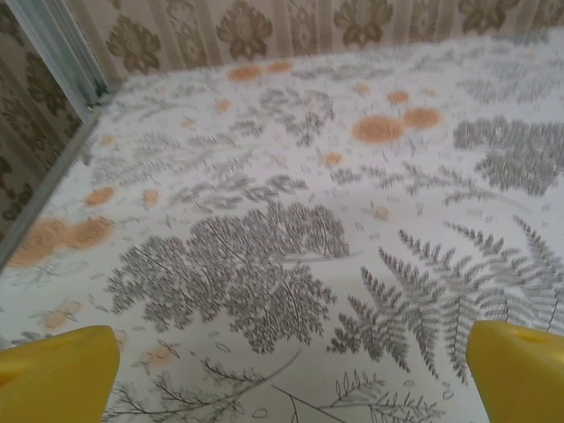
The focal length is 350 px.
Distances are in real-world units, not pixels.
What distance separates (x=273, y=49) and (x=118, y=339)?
376 millimetres

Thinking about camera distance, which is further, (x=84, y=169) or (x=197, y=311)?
(x=84, y=169)

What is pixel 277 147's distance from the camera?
11.81 inches

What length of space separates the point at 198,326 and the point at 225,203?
9.6 centimetres

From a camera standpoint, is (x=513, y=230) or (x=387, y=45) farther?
(x=387, y=45)

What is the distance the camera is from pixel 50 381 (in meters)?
0.070

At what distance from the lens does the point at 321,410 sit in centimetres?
16.3

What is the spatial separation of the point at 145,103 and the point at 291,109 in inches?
6.54

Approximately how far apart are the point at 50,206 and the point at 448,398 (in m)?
0.309

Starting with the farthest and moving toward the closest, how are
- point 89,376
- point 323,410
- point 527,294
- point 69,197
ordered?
point 69,197 → point 527,294 → point 323,410 → point 89,376

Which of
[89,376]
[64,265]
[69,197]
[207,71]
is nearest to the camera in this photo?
[89,376]

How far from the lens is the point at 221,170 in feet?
0.949

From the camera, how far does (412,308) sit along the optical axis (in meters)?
0.190

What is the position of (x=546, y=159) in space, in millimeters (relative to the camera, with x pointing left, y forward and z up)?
(-192, 251, 38)

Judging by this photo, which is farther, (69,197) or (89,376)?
(69,197)

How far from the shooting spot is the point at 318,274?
0.696 ft

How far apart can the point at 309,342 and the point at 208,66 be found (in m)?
0.392

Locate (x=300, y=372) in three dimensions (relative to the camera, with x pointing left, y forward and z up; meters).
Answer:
(-0.009, 0.176, -0.081)

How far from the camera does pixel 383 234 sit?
22.5 centimetres

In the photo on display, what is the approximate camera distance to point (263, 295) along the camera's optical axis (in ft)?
0.681

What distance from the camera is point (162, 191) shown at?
0.282m

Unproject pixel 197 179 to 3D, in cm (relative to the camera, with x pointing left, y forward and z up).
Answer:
(6.9, 28.7, 2.6)

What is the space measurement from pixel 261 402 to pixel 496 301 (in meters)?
0.134
